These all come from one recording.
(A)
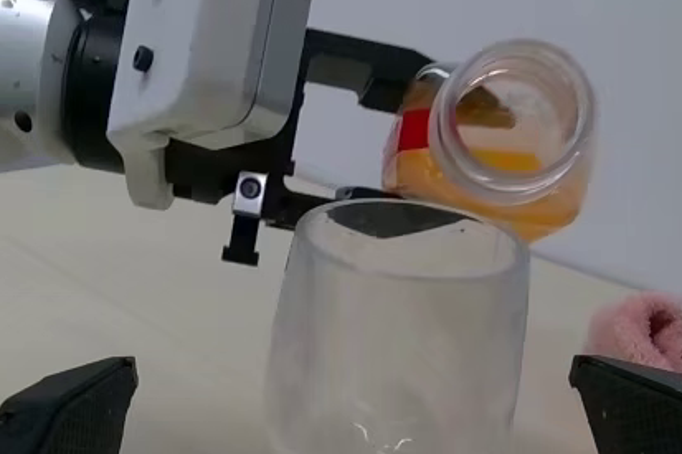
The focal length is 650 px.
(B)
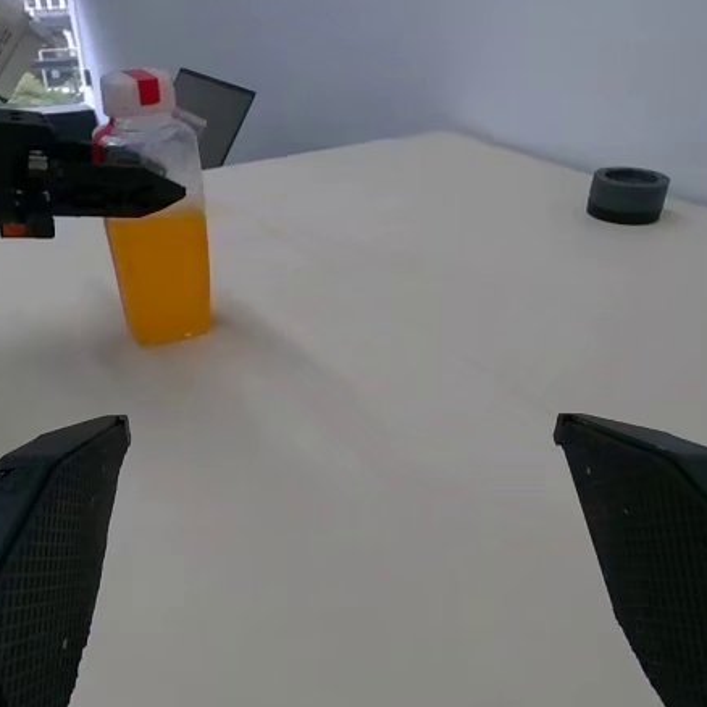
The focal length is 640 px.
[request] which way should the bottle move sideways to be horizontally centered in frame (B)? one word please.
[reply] right
